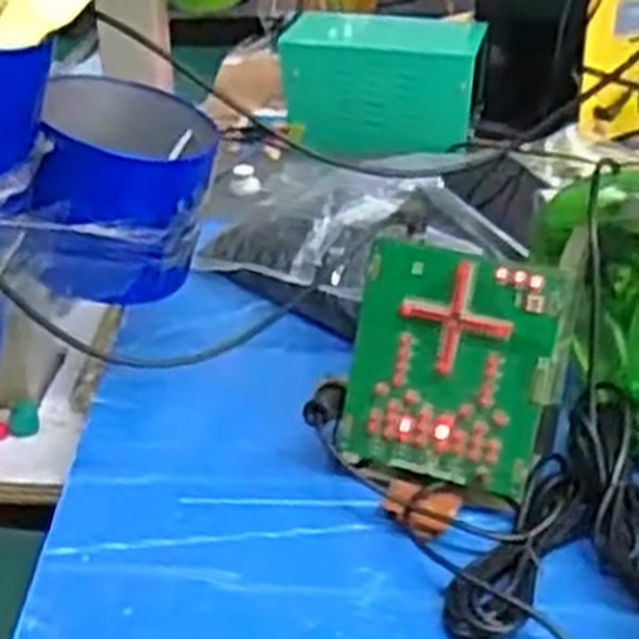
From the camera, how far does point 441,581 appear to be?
0.456m

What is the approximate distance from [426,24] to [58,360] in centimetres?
49.1

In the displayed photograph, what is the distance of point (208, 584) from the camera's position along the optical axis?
1.486ft

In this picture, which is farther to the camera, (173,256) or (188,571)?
(173,256)

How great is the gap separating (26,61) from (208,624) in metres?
0.251

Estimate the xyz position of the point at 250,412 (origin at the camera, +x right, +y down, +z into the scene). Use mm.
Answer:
(-37, 49, 552)

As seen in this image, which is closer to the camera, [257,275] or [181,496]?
[181,496]

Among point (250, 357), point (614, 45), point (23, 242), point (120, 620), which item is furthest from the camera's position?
point (614, 45)

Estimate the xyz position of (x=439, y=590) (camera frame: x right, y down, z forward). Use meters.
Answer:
(0.052, 0.117, 0.451)

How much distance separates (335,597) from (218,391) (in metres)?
0.154

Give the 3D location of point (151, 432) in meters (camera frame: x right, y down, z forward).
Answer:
(-0.086, 0.058, 0.534)

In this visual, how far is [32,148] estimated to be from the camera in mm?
471

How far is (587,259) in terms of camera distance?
48.0 centimetres

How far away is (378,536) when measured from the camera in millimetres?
482

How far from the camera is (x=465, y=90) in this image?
0.820 m

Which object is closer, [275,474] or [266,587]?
[266,587]

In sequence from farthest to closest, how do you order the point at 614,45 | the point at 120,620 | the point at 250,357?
the point at 614,45 > the point at 250,357 > the point at 120,620

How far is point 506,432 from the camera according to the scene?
471 mm

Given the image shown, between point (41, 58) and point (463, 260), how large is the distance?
20.2 centimetres

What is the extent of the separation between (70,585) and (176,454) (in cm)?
9.5

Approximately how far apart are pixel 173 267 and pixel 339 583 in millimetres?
188

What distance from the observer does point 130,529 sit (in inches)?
19.10

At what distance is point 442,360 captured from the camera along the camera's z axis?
1.559 feet
